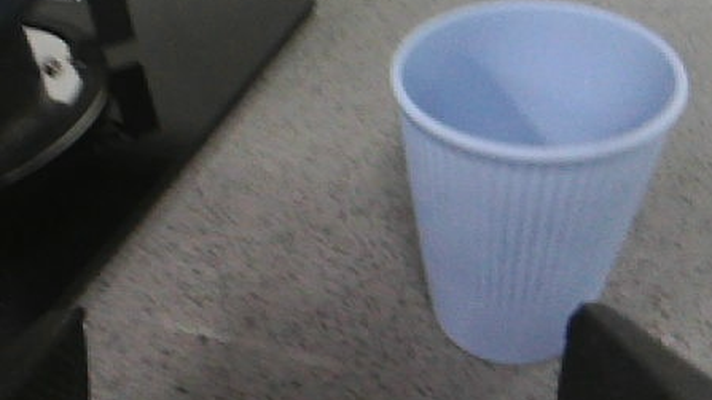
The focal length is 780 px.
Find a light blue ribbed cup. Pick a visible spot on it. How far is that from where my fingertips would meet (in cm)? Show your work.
Where the fingertips would meet: at (340, 362), depth ≈ 11.7 cm
Light blue ribbed cup: at (540, 104), depth ≈ 27.6 cm
Forward = object depth − fingertip depth = 27.6 − 11.7 = 15.9 cm
Right of the fingertips ≈ 7.2 cm
Down from the fingertips ≈ -4.8 cm
Straight-line distance = √(forward² + right² + down²) = √(15.9² + 7.2² + (-4.8)²) = 18.1 cm
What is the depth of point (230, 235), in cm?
33.5
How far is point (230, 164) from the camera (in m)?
0.37
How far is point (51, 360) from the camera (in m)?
0.10
